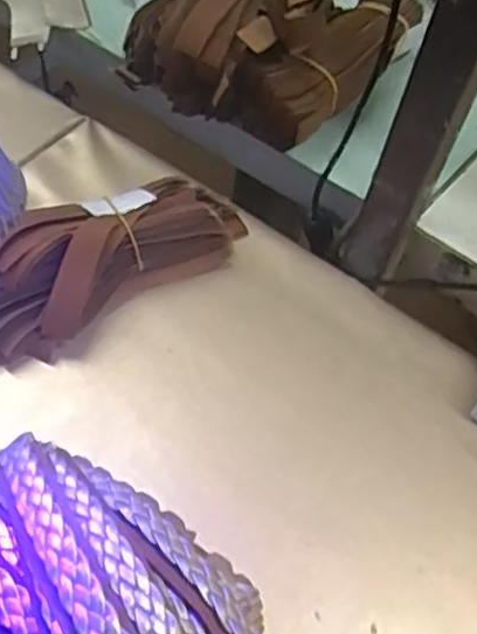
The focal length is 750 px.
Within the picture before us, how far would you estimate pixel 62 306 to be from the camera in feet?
1.445

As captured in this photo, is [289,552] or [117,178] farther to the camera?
[117,178]

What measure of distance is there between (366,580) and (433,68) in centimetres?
26.3

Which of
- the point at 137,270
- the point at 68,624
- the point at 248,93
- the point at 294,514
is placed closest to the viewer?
the point at 68,624

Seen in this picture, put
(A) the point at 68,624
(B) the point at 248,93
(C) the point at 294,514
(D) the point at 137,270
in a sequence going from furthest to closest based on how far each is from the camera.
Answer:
(B) the point at 248,93 > (D) the point at 137,270 > (C) the point at 294,514 > (A) the point at 68,624

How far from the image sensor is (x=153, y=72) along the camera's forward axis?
0.531 meters

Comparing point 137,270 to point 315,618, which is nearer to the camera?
point 315,618

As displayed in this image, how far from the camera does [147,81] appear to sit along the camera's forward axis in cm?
54.1

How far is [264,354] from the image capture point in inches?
18.12

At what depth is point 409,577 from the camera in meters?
0.394

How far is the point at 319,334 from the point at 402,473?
0.327 feet

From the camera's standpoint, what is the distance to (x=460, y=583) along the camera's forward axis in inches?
15.51

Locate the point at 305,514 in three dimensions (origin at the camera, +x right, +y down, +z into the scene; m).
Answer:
(0.036, 0.107, 0.409)

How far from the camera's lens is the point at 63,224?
1.452 ft

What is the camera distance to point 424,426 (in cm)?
44.8

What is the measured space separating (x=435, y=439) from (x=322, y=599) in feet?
0.391

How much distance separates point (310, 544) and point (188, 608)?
0.161 meters

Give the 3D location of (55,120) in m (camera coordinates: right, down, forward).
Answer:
(-0.137, -0.147, 0.559)

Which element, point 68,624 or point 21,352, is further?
point 21,352

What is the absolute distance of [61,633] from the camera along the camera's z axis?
22.8 cm

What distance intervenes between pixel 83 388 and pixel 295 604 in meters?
0.166

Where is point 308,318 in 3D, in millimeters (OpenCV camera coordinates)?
(44, 1, 482)

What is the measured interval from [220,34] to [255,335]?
0.660 ft
